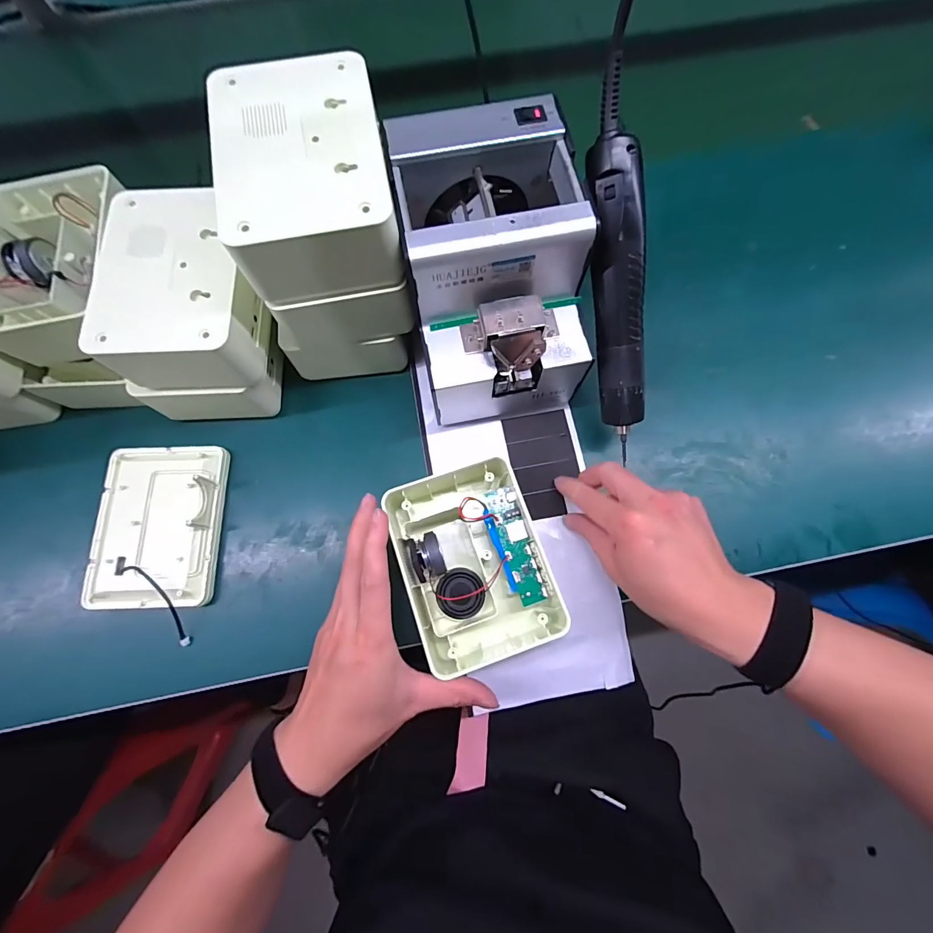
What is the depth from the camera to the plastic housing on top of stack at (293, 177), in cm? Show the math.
Opposite edges: (282, 59), (317, 299)
True span across the view ≈ 16.3 cm
Span in pixels = √((317 - 282)² + (299 - 59)²) = 243 px
Focal length ≈ 410 px
Depth = focal length · true span / span in pixels = 410 · 16.3 / 243 = 27.5 cm
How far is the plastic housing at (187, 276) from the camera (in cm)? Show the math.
Opposite edges: (172, 189), (172, 390)
True span across the view ≈ 15.5 cm
Span in pixels = 390 - 189 = 201 px
Depth = focal length · true span / span in pixels = 410 · 15.5 / 201 = 31.6 cm
